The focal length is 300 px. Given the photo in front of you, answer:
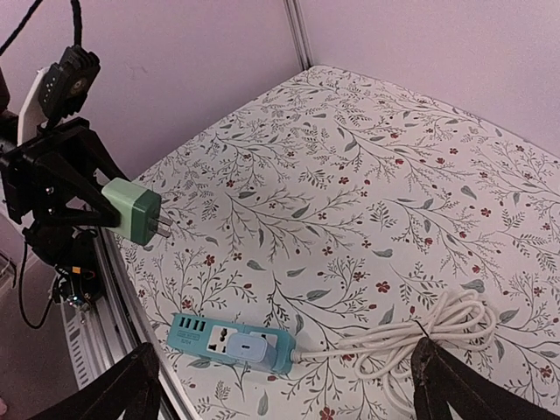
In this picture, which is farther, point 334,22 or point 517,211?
point 334,22

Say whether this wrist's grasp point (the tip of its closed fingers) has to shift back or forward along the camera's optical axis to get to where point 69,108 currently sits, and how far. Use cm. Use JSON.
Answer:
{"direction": "forward", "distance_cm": 8.8}

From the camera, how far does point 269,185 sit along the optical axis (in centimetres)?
52.0

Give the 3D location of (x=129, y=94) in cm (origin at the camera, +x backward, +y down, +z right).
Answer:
(-58.4, -25.9, -34.6)

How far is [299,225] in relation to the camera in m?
0.446

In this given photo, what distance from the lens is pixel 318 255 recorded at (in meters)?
0.405

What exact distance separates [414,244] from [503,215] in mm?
156

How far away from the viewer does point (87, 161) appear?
22.0 centimetres

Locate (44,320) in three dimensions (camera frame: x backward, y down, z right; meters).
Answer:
(-0.424, 0.219, -0.462)

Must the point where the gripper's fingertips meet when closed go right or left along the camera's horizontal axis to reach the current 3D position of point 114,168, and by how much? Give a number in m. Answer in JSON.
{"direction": "left", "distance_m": 0.143}

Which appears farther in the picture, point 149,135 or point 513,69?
point 149,135

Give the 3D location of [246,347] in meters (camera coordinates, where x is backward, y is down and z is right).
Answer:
(-0.271, 0.138, -0.035)

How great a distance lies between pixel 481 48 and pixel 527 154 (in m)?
0.212

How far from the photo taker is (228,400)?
11.80 inches

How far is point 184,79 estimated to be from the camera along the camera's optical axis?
25.72 inches

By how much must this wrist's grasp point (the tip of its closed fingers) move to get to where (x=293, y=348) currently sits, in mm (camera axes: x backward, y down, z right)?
(-226, 110, 13)

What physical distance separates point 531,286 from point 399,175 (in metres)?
0.270

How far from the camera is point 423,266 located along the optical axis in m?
0.352

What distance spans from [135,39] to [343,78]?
0.520 metres

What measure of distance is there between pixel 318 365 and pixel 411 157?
1.210 ft

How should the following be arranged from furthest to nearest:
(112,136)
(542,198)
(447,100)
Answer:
1. (112,136)
2. (447,100)
3. (542,198)

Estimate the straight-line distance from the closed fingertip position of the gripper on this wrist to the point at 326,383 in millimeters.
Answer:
249

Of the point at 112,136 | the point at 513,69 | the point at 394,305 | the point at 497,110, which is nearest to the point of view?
the point at 394,305

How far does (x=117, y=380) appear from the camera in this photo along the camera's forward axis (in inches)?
2.60

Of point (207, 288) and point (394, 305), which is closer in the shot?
point (394, 305)

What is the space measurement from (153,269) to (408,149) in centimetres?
48.7

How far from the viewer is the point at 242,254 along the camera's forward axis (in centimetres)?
43.7
